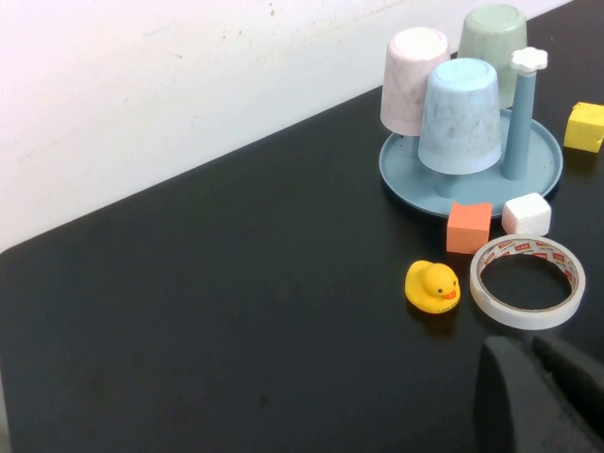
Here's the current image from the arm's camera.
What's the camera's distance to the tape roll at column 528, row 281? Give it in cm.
51.9 centimetres.
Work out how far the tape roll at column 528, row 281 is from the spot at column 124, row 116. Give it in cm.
43.1 centimetres.
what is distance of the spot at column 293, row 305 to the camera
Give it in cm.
52.5 centimetres.
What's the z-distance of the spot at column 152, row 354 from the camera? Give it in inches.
19.9 inches.
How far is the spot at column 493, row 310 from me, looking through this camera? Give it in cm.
49.0 centimetres.
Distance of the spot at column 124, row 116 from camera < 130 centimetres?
Yes.
